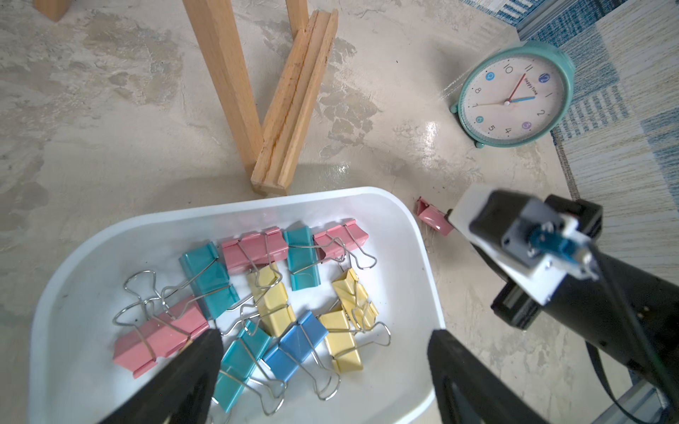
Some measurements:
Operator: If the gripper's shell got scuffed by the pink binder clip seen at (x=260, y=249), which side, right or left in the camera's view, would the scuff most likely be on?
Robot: Left.
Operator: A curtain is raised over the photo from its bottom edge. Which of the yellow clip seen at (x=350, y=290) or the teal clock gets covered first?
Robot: The yellow clip.
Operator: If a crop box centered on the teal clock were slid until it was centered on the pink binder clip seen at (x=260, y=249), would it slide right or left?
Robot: Left.
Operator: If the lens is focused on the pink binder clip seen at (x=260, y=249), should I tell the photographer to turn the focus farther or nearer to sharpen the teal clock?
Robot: Farther.
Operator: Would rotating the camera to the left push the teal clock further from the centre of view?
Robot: Yes.
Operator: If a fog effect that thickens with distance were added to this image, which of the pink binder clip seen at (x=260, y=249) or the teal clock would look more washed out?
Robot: The teal clock.
